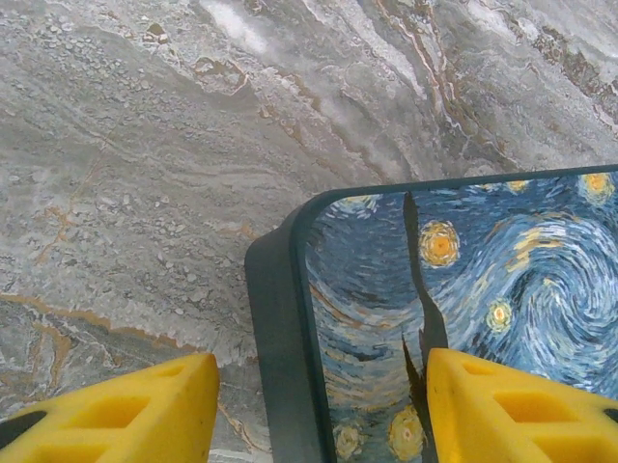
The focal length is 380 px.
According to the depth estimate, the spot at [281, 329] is ten centimetres from the camera.
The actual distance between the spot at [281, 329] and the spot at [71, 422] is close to five centimetres.
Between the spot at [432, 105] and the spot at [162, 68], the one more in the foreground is the spot at [162, 68].
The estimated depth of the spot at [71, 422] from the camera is six centimetres.
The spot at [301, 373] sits nine centimetres from the camera.
